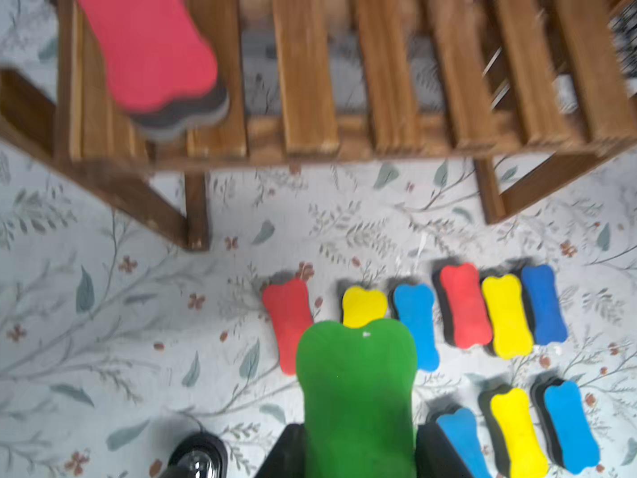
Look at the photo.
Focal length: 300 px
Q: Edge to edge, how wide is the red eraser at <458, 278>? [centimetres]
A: It measures about 3.3 centimetres.
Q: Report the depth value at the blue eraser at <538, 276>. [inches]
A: 11.2 inches from the camera.
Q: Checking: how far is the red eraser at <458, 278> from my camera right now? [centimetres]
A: Its depth is about 27.2 centimetres.
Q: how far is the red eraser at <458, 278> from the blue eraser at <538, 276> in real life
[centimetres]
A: About 8.1 centimetres apart.
